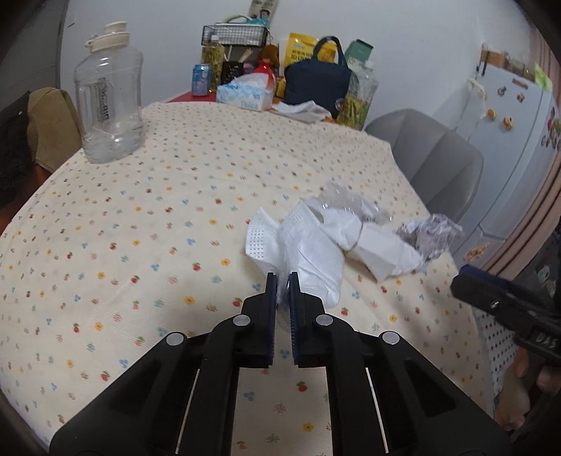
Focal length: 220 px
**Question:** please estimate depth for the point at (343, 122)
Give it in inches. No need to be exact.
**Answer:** Looks like 23 inches.

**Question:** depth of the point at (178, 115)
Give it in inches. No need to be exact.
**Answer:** The camera is 17 inches from the point at (178, 115).

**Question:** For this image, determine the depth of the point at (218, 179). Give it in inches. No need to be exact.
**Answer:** Roughly 10 inches from the viewpoint.

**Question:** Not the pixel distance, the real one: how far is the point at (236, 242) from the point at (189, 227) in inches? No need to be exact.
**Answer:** Looks like 2 inches.

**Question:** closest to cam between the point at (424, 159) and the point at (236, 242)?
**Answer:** I'd say the point at (236, 242).

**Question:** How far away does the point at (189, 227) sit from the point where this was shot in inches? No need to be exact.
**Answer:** About 8 inches.

